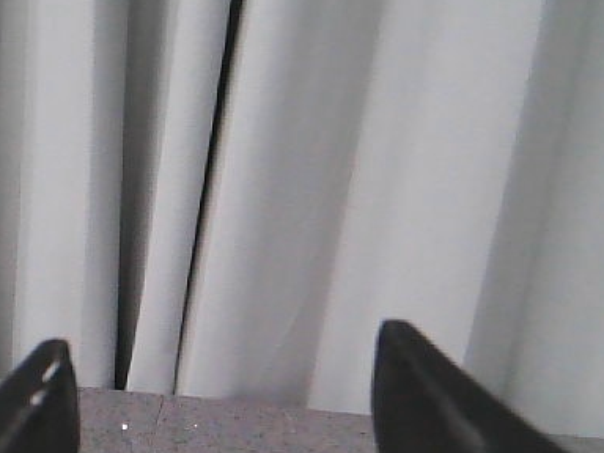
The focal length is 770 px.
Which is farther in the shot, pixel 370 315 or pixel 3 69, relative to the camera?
pixel 370 315

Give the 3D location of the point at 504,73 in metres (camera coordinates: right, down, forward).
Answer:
(0.149, -0.114, 0.591)

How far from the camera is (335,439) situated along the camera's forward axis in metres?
0.64

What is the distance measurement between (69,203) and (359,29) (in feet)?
0.88

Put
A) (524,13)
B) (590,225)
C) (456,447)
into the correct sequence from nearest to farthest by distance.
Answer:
(456,447), (524,13), (590,225)

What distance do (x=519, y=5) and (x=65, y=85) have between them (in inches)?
13.41

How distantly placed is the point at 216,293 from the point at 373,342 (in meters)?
0.15

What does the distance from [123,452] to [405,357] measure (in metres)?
0.53

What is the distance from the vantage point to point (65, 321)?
0.64m

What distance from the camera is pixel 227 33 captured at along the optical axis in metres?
0.58

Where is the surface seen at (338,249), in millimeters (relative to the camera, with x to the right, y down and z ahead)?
(32, 20, 682)

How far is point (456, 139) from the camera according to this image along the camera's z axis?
617 millimetres

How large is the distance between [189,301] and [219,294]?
30 millimetres

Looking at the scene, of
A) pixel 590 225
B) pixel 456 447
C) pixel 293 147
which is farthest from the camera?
pixel 590 225

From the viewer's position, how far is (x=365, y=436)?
65.0cm

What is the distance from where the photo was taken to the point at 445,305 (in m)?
0.66

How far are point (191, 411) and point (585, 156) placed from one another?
38.4cm

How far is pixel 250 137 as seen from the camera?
0.59 m

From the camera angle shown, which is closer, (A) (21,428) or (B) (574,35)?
(A) (21,428)

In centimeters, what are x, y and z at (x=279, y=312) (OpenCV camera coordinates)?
(-2.0, 7.3, 67.3)

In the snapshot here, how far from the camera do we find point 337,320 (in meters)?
0.70

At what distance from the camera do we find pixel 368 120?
0.64 m
